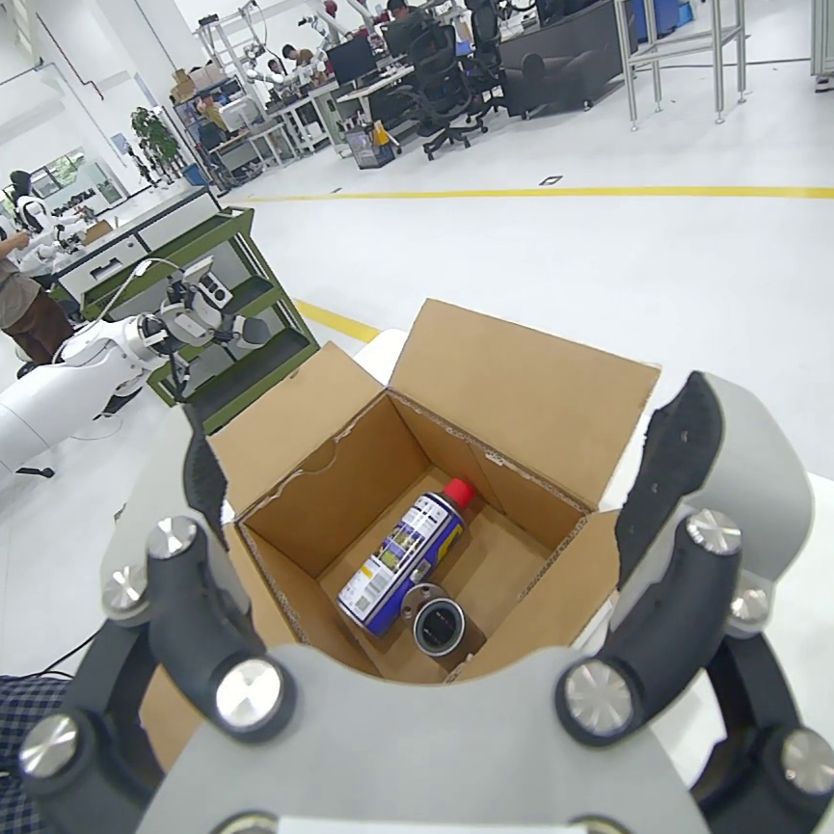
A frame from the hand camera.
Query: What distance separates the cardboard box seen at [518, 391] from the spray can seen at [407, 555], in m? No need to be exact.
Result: Straight line: 0.22 m.
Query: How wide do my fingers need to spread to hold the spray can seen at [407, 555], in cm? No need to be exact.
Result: 6 cm or so.
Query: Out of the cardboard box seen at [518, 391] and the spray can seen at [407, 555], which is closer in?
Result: The cardboard box is closest.
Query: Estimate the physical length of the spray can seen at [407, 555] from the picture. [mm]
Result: 193 mm, roughly.
